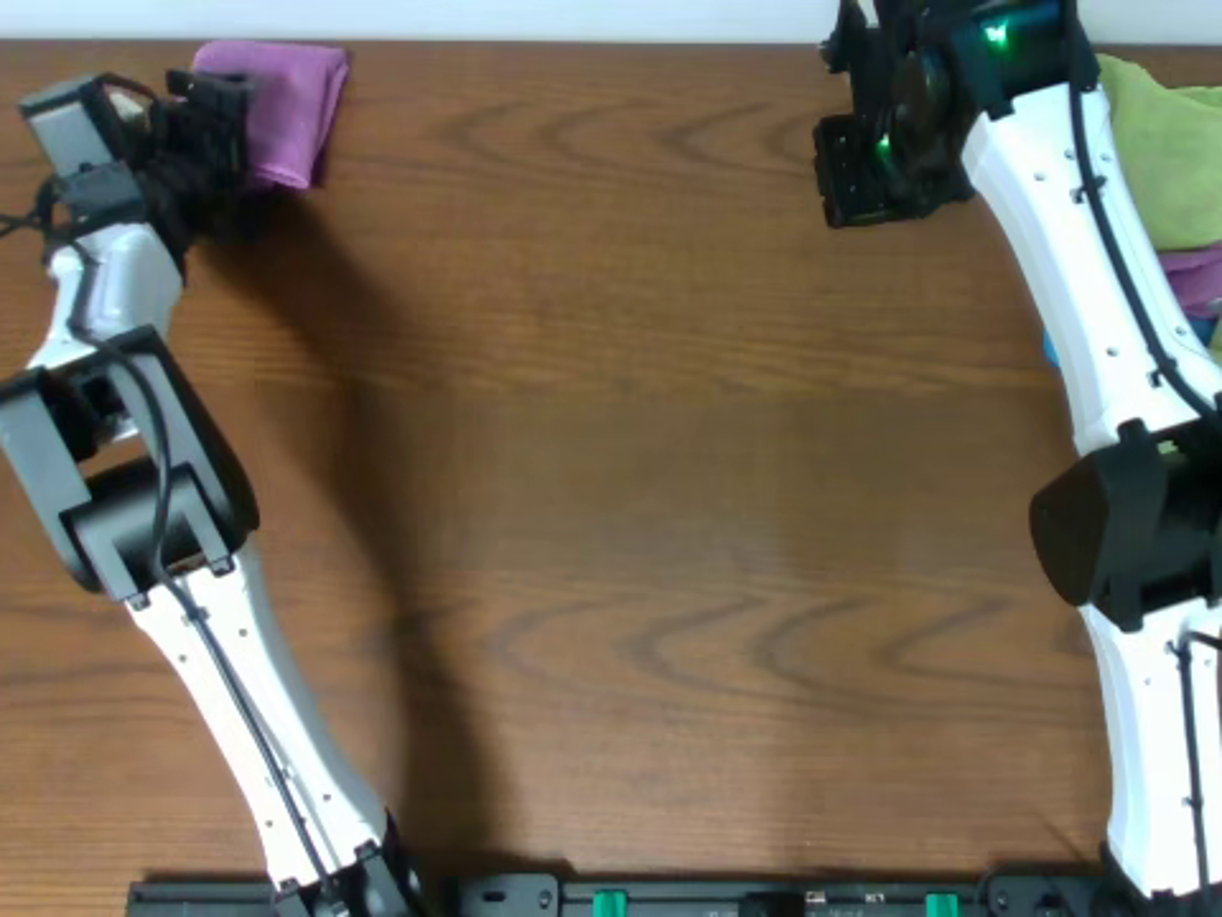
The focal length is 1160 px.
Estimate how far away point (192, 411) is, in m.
0.633
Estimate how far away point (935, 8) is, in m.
0.632
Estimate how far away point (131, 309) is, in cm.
67.7
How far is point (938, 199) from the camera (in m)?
0.759
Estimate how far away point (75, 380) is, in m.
0.623
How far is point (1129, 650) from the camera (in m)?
0.602
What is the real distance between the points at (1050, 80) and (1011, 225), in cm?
7.2
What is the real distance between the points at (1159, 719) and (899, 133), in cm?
36.1
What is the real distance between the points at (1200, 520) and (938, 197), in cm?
28.8
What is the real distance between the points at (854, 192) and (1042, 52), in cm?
18.8
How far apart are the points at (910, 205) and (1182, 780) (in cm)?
38.4
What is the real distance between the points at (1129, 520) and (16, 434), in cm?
55.6
